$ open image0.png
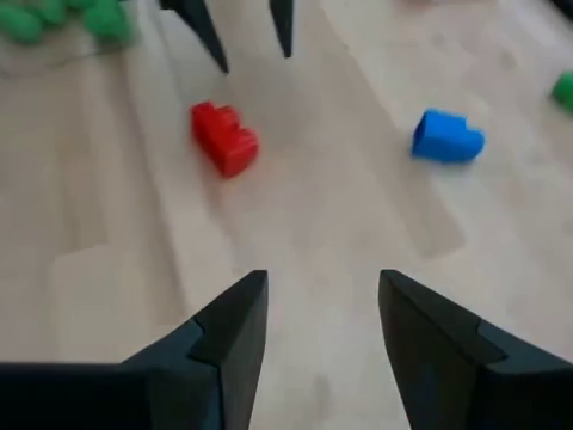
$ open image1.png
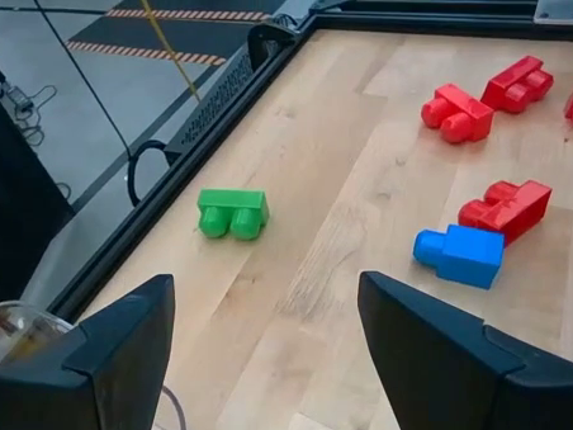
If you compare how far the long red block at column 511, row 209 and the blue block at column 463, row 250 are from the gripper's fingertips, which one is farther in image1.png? the long red block
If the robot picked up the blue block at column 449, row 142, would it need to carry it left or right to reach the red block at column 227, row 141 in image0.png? left
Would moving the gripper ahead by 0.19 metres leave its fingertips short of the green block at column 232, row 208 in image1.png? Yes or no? yes
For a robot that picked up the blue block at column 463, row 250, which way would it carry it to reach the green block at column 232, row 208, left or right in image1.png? left
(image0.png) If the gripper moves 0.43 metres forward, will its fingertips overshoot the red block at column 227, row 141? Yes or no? yes
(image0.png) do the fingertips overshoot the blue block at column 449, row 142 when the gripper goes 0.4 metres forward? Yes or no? yes
